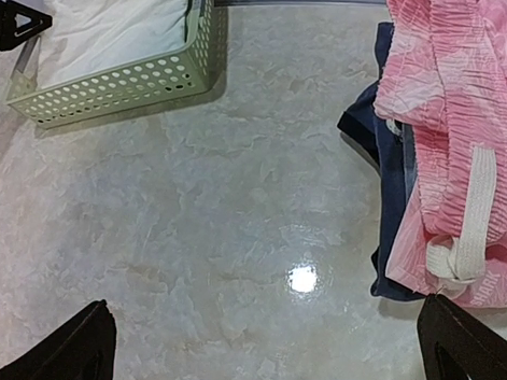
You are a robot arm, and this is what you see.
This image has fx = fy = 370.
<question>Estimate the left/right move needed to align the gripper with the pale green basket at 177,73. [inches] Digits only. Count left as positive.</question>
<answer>+3.7</answer>
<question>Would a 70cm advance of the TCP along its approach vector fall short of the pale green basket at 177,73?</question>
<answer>No.</answer>
